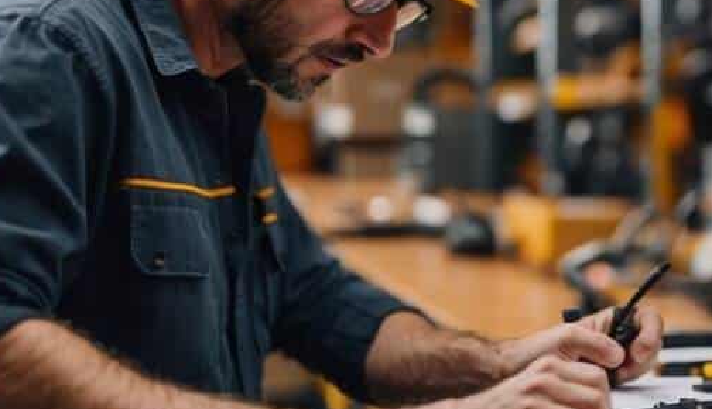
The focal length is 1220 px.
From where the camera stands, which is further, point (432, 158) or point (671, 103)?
point (432, 158)

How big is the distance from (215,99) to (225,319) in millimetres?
264

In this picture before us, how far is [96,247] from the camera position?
1292 millimetres

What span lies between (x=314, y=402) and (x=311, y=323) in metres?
1.46

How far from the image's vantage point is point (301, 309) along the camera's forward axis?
1685 mm

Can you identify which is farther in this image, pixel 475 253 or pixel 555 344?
pixel 475 253

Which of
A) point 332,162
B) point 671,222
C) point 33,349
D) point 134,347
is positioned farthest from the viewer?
point 332,162

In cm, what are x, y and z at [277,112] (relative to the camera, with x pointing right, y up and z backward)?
(-36, 43, -568)

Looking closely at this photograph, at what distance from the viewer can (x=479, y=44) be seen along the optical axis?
427 cm

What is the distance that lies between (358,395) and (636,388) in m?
0.39

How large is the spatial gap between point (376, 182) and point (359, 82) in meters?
0.41

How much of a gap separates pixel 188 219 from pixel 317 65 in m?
0.27

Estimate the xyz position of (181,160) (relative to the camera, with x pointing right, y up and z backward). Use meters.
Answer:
(-0.19, 0.05, -1.36)

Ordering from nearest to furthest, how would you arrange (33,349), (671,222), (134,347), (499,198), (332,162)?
(33,349) < (134,347) < (671,222) < (499,198) < (332,162)

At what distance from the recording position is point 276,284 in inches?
65.4

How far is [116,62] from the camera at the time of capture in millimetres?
1266

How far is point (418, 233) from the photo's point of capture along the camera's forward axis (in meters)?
3.32

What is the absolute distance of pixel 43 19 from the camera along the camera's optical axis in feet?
3.94

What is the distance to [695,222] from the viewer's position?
108 inches

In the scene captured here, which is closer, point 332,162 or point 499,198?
point 499,198

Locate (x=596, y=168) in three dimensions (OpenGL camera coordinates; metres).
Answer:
(0.72, 0.11, -3.62)

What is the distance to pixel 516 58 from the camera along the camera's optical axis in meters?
4.23

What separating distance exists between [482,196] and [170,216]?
2.80 meters
